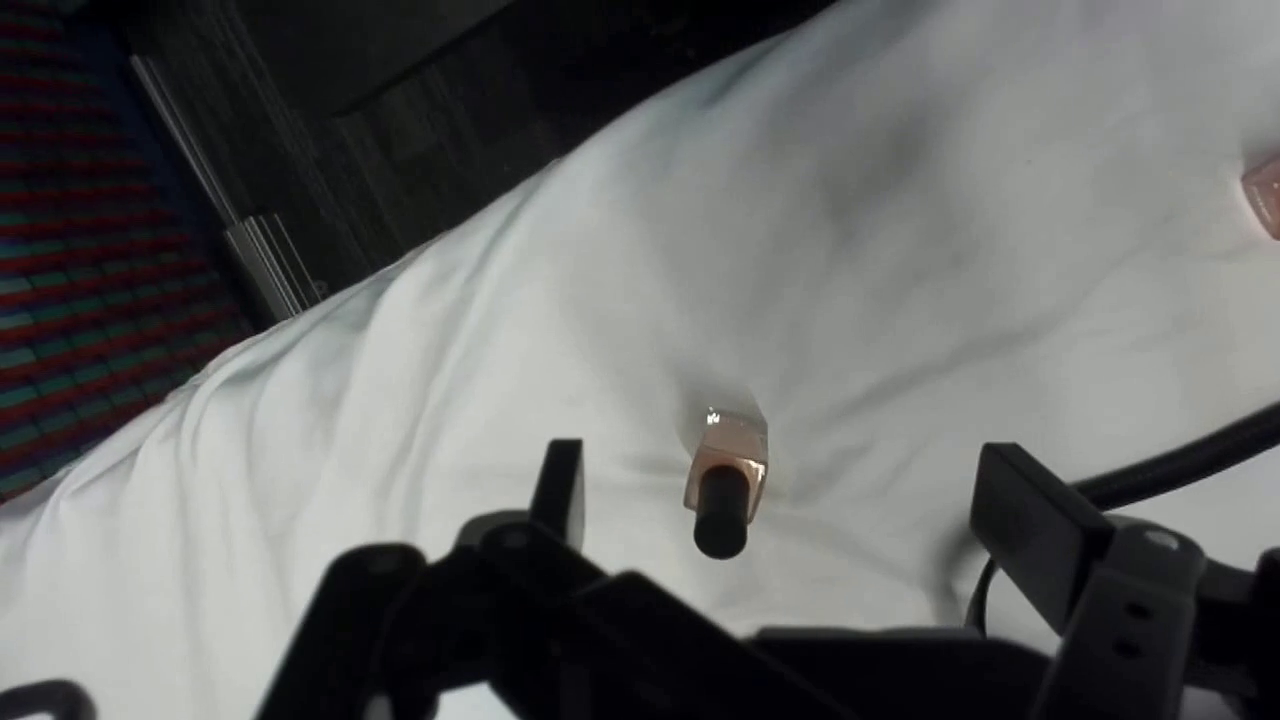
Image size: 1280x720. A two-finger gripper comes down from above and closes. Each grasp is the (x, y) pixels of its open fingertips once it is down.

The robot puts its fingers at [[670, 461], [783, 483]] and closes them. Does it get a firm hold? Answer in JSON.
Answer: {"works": true}

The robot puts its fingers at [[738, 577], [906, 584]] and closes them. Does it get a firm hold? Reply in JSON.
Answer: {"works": false, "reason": "misses"}

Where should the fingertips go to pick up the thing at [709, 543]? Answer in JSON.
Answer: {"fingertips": [[660, 468], [789, 502]]}

